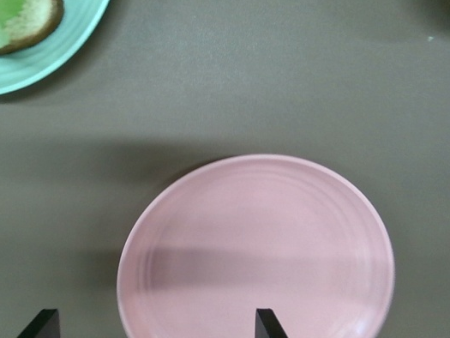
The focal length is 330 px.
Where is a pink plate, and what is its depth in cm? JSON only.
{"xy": [261, 230], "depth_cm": 24.8}
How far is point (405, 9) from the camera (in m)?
0.217
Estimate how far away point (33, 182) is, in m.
0.243
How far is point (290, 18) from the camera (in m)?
0.218
